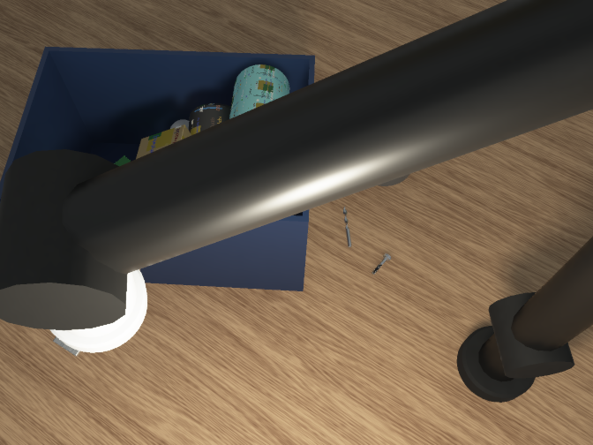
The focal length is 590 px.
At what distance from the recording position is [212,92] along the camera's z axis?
87.2 centimetres

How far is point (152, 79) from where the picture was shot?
85.1 centimetres

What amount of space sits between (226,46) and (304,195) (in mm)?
903

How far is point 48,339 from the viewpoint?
32.92 inches

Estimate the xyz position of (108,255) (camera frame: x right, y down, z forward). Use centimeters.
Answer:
(-9.9, 1.7, 30.4)

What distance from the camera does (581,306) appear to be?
553mm

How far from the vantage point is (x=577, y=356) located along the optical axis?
2.768 feet

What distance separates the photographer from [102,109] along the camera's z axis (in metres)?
0.92

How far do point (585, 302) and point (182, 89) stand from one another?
60.4 cm

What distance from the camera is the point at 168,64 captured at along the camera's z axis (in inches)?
32.38

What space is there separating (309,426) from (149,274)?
0.31 m

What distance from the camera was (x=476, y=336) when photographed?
817mm

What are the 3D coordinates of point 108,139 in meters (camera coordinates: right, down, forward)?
(-0.323, -0.141, 0.990)

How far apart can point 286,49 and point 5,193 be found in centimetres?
85.5

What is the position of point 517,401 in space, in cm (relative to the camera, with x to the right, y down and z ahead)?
(29.9, 24.2, 81.2)

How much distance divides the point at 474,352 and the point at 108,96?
65.0 centimetres

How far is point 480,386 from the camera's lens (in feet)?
2.58
